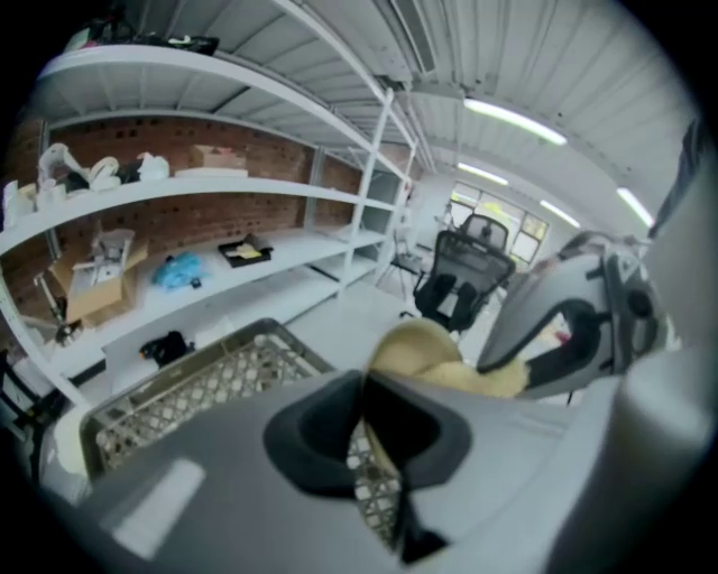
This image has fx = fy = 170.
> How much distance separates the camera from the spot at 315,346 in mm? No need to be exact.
About 1145 mm
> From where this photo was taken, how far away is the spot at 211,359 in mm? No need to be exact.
About 301 mm
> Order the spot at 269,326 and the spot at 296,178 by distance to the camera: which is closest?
The spot at 269,326
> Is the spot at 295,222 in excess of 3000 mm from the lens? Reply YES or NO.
NO
